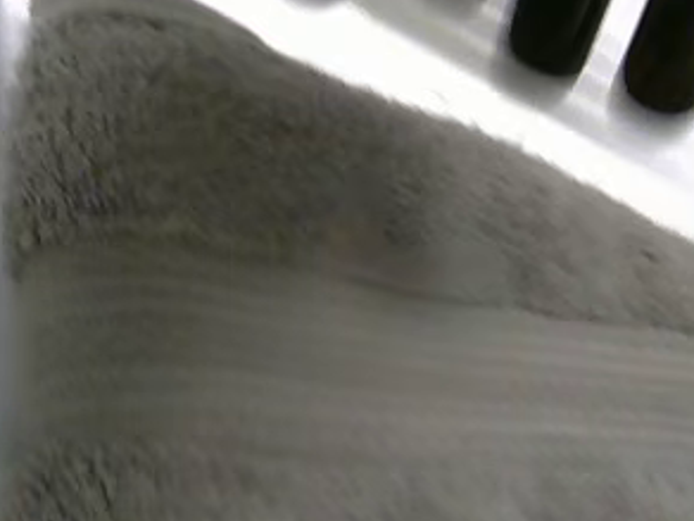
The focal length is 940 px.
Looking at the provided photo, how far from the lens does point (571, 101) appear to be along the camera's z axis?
1.262 feet

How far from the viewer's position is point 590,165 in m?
0.364

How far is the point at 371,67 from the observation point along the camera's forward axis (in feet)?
0.949

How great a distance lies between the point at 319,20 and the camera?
28.4 cm

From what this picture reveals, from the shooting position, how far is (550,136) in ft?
1.159

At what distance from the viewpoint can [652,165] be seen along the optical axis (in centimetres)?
41.1

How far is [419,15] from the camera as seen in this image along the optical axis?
33.3 cm
